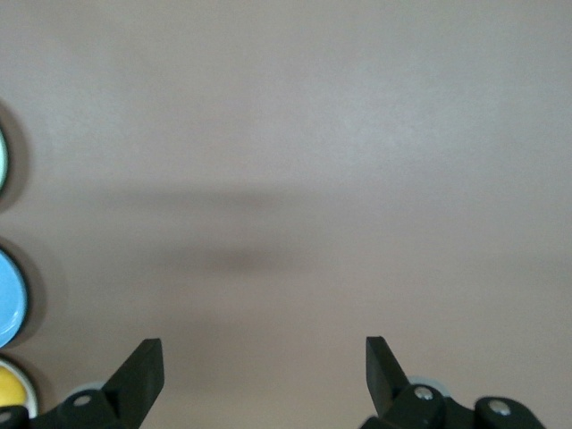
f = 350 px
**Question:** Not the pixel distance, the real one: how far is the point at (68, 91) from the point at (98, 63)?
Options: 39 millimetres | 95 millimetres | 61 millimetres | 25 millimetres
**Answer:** 61 millimetres

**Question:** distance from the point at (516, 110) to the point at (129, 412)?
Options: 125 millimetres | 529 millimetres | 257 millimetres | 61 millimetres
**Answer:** 529 millimetres

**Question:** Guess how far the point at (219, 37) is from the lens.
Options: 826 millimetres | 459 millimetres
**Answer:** 459 millimetres

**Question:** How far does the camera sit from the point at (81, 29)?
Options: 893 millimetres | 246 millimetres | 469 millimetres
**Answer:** 469 millimetres

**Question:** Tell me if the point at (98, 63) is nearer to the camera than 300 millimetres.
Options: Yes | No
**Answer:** No

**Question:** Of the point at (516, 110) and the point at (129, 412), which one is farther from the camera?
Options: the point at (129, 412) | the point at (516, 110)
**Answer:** the point at (516, 110)

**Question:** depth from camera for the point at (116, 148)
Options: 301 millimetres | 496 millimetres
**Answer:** 496 millimetres

